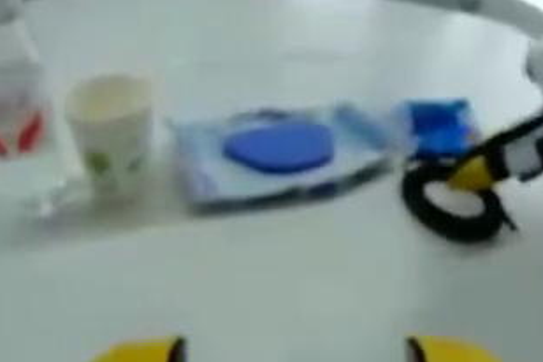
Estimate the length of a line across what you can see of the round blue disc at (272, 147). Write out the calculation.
Physical size ≈ 9.8 cm
Endpoints: (224, 147), (333, 147)
Size in pixels = 333 - 224 = 109 px
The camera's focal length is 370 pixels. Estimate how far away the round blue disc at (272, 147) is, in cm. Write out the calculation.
Depth = focal length * physical size / size in pixels = 370 * 9.8 / 109 = 33.3 cm
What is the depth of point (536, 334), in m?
0.226
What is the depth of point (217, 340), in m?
0.196
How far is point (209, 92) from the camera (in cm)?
41.5
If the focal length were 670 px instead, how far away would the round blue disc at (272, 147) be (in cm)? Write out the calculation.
Depth = focal length * physical size / size in pixels = 670 * 9.8 / 109 = 60.2 cm
